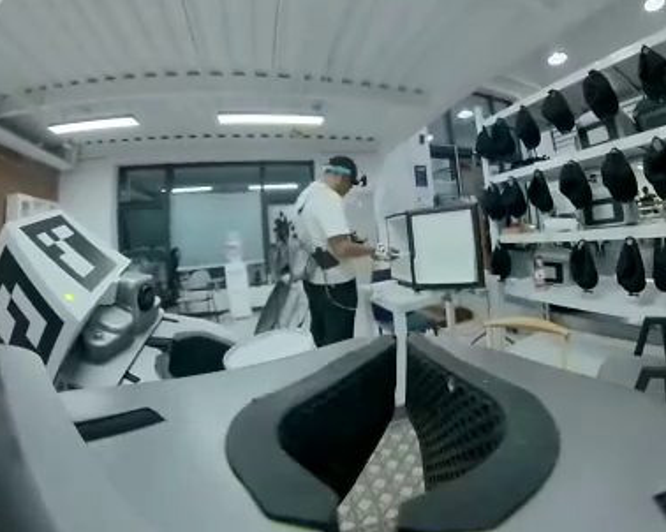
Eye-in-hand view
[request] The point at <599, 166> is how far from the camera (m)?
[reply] 0.912
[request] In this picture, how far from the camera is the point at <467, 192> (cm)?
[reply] 543.5
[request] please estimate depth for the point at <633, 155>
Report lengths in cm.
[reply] 70.7
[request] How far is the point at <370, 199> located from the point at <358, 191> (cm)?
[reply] 27.3
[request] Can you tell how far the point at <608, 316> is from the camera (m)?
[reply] 1.379
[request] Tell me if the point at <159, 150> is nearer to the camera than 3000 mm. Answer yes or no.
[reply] No
